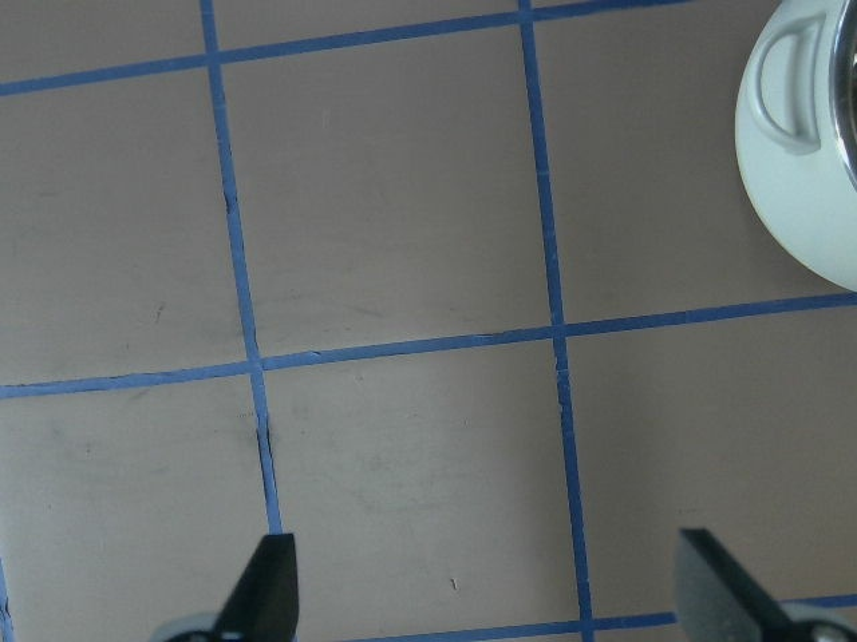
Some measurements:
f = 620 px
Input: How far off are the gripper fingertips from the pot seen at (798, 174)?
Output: Approximately 0.330 metres.
